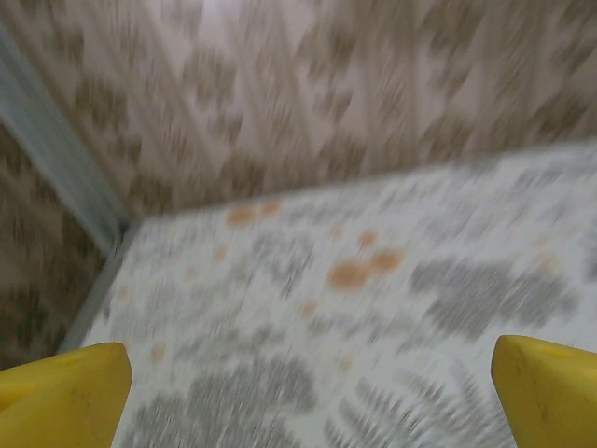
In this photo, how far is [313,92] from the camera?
44.6cm

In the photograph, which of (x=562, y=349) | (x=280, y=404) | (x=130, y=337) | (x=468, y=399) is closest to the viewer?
(x=562, y=349)

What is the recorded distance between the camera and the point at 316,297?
13.82 inches

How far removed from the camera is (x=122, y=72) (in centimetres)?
42.7

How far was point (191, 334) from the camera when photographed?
34.8cm

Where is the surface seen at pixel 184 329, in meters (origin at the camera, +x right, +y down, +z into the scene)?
(-0.115, 0.102, 0.355)

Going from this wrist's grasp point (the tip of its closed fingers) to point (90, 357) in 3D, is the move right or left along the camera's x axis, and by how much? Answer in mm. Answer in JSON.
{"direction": "left", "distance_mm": 50}

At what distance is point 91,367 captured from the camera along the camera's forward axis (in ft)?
0.263

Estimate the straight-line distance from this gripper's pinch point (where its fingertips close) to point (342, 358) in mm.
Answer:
219

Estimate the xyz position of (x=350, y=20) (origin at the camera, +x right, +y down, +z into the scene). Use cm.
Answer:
(5.3, -22.4, 39.6)

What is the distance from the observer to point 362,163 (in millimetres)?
508

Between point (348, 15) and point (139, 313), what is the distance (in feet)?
1.286

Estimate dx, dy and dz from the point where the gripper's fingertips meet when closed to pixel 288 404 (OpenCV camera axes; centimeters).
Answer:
(-1.2, 10.3, 18.3)

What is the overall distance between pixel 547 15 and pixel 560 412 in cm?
47.2

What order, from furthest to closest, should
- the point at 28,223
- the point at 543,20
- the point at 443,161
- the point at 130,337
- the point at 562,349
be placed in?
1. the point at 443,161
2. the point at 28,223
3. the point at 543,20
4. the point at 130,337
5. the point at 562,349

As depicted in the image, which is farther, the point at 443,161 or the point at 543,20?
the point at 443,161

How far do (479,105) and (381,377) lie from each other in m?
0.362

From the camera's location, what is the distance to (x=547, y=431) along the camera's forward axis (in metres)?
0.074

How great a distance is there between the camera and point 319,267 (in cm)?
38.0

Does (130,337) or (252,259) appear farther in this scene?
(252,259)

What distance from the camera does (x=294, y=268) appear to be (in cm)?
38.6

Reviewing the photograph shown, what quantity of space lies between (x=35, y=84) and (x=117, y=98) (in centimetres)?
9.0

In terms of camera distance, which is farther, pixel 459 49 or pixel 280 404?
pixel 459 49

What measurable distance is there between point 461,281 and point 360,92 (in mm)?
254

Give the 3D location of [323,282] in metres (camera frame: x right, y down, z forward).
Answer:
(0.022, 0.058, 0.364)

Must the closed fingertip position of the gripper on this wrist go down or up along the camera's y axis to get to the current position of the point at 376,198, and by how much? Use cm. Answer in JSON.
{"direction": "up", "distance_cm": 6.7}

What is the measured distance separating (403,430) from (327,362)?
0.075 metres
